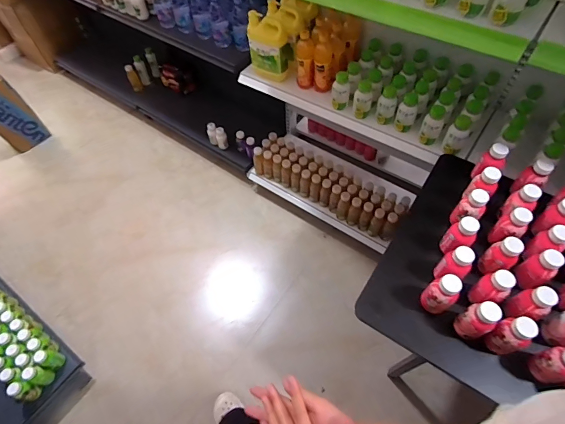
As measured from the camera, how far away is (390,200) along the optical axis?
1610 mm

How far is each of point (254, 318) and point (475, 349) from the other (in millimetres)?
1075

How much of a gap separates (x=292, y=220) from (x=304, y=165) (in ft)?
1.05

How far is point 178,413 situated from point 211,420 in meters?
0.15

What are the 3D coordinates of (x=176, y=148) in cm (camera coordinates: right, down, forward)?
(-65.2, -39.1, 214.7)

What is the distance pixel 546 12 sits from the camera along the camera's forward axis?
0.83m

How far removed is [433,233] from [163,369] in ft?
4.14

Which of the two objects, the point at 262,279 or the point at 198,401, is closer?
the point at 198,401

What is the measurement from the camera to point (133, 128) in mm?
2197

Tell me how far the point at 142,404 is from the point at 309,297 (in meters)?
0.85

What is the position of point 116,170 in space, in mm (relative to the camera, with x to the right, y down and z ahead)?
(-935, -234, 1967)

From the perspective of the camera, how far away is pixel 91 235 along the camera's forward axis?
5.875 feet

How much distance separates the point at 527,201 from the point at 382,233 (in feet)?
2.55

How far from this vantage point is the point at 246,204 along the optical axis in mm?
1941

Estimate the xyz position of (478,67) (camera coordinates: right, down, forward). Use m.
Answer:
(0.669, -0.492, 1.198)

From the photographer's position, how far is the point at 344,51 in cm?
131.6

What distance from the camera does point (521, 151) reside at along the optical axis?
1.09 m

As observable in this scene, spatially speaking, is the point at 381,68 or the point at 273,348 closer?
the point at 381,68

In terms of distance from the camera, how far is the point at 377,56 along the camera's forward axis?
131.3 cm

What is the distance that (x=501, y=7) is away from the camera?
76.1cm

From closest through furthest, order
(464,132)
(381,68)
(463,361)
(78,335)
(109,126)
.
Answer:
(463,361)
(464,132)
(381,68)
(78,335)
(109,126)

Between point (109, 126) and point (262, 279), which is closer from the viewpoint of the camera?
point (262, 279)

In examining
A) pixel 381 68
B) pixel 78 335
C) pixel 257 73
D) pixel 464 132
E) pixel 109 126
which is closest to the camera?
pixel 464 132
